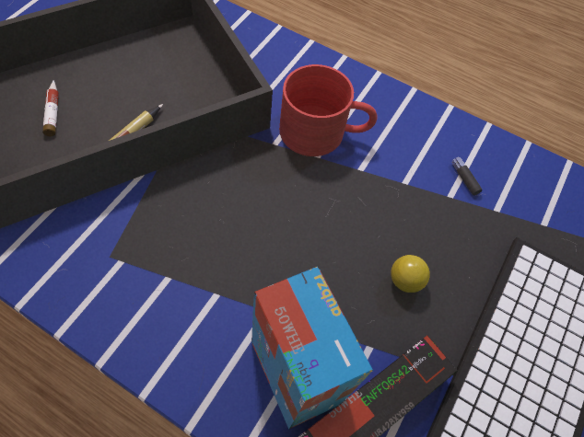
What distance separates the marker at [51, 110] from the camera (millimeters)? Answer in JSON.
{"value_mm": 675}

In this picture, how far from the camera is the box at [367, 414] (millimeters)? Answer in JSON.
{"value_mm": 505}

What distance is the ball at [410, 273] from the camera at (millimeters)? Answer in JSON.
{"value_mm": 578}

Point [297, 202] or point [362, 90], farther from camera? Answer in JSON.
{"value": "point [362, 90]"}

Does the camera see point [20, 157] at a greater distance than point [356, 399]? Answer in JSON.
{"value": true}

Estimate how far from the lens the keyboard at [522, 378] is. Report lengths in millimeters. Answer in JSON.
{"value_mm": 556}

Give the depth of point [194, 155] relative to the camera. Report lengths in millimeters. Answer in JSON.
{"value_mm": 678}

Say the depth of point [63, 79]. Report lengths in millimeters. Answer in JSON.
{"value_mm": 722}

